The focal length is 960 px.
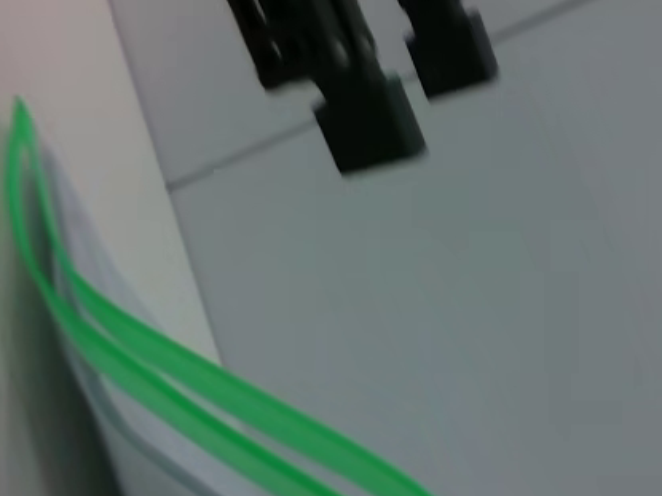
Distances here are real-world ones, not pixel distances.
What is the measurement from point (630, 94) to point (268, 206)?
194 mm

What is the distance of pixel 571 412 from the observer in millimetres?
455

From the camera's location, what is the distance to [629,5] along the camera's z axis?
1.630ft

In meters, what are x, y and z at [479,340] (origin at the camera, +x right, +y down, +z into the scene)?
(0.073, 0.046, 0.475)

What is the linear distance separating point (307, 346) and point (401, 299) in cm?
5.4

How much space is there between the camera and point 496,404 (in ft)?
1.53

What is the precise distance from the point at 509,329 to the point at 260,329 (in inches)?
5.03

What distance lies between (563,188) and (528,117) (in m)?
0.04

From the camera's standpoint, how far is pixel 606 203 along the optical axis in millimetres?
480

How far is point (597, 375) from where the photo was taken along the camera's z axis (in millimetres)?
457

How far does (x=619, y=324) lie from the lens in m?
0.46

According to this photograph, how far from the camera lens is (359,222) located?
1.655 ft

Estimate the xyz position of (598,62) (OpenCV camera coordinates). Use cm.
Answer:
(13.6, -9.4, 49.5)

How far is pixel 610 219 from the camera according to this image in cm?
47.7

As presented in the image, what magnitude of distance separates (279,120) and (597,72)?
170 mm

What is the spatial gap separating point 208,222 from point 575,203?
0.19m

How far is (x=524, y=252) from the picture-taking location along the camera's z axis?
48.2 centimetres

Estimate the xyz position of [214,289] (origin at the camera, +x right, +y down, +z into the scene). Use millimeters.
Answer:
(-62, 22, 513)
